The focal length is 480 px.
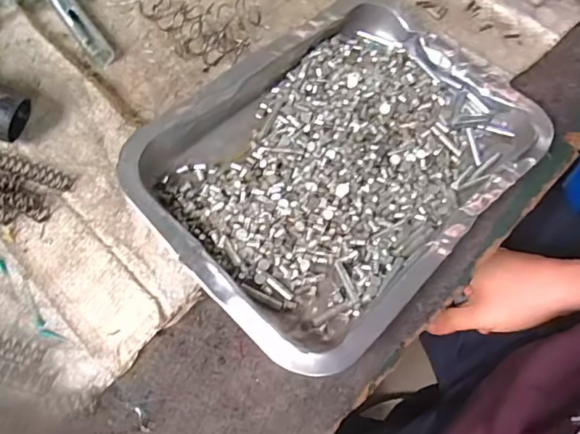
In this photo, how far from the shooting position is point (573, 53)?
0.409 m

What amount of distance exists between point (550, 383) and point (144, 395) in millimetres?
243

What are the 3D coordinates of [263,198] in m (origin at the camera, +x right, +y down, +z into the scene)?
(-0.017, -0.012, 0.307)

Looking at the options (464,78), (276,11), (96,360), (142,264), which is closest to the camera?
(96,360)

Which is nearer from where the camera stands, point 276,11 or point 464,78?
point 464,78

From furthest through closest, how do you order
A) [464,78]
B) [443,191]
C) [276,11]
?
[276,11], [464,78], [443,191]

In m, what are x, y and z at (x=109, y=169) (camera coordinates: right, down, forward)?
(-0.121, -0.032, 0.317)

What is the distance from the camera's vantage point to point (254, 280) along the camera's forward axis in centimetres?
28.4

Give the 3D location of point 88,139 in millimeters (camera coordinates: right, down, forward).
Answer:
(-139, -53, 325)

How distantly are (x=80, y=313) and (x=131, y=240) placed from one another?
52 millimetres

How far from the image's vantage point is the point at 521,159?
326 millimetres

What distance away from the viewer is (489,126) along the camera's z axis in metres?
0.356

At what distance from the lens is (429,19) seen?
412 millimetres

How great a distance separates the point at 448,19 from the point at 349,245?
9.30 inches

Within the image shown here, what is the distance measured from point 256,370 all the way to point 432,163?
179mm

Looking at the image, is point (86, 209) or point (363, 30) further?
point (363, 30)

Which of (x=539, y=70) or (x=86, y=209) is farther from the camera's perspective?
(x=539, y=70)

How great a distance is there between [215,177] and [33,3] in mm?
226

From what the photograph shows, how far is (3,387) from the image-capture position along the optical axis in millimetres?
250

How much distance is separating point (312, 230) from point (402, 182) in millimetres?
75

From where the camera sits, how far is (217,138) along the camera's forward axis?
0.329 metres

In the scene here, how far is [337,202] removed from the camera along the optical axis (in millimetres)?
309

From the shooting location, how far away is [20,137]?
1.050ft
